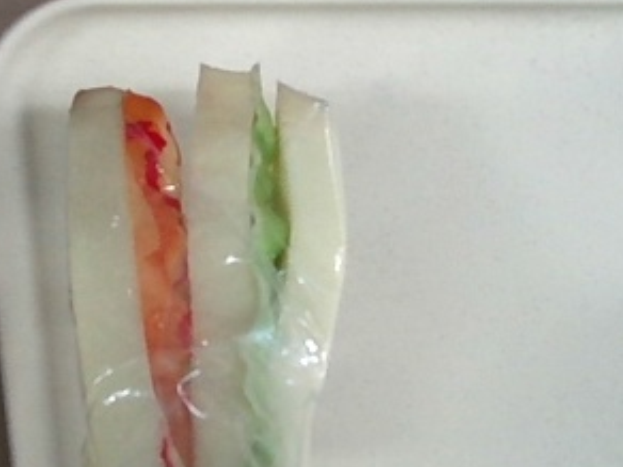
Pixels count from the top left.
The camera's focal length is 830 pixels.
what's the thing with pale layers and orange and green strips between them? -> a wrapped sandwich
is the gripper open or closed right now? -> can't tell, since none of the gripper is visible in the photo.
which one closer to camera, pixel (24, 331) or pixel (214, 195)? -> pixel (214, 195)
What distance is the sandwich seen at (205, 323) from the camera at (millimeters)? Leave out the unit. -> 127
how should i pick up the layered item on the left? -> grip it gently from the sides so the soft layers don't get squashed.
